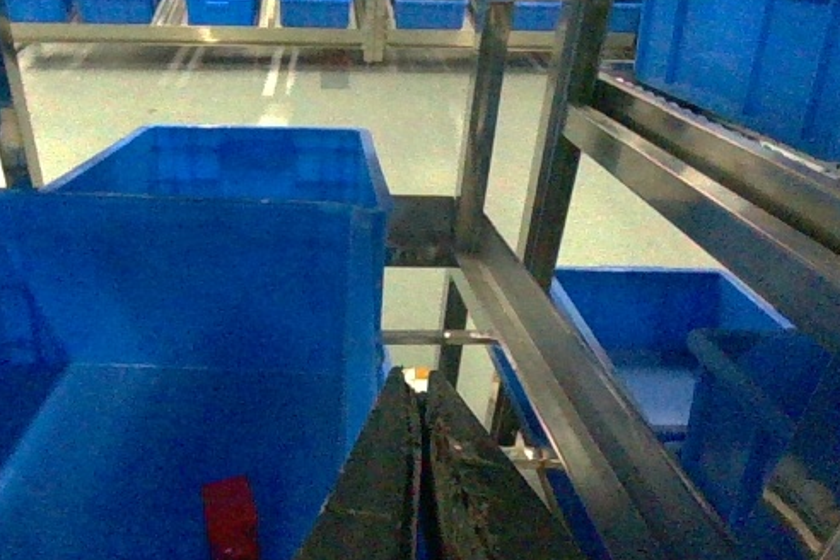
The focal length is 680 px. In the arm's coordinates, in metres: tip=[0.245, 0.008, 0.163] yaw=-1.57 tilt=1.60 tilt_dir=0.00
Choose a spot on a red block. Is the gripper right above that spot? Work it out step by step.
Red block: at (227, 497)
Where the gripper would land: below the picture
Error right in the picture ≈ -0.084 m
Error up in the picture ≈ 0.221 m
Picture right, in the arm's axes = (cos(yaw), sin(yaw)) = (cos(-1.57), sin(-1.57)) = (0.001, -1.000)
Picture up, in the arm's axes = (-sin(yaw), cos(yaw)) = (1.000, 0.001)
Move = error right × picture right + error up × picture up = -0.084 × (0.001, -1.000) + 0.221 × (1.000, 0.001) = (0.221, 0.084) m
Target = tip + move = (0.245, 0.008) + (0.221, 0.084) = (0.466, 0.092) m
Length of the move = √(0.221² + 0.084²) = 0.236 m
Lined up (within 0.02 m)? 0.236 ≥ 0.02, so no
